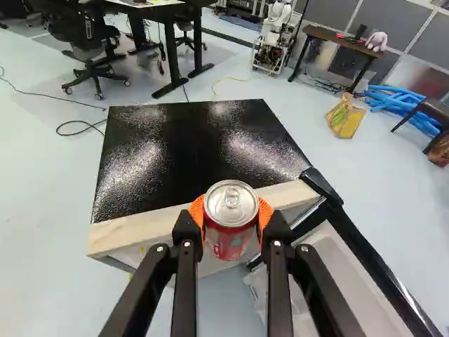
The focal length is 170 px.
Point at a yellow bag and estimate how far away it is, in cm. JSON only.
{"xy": [345, 117], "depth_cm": 184.1}
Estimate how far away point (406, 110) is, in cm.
233.4
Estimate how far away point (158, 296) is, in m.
0.114
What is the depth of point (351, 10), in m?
2.255
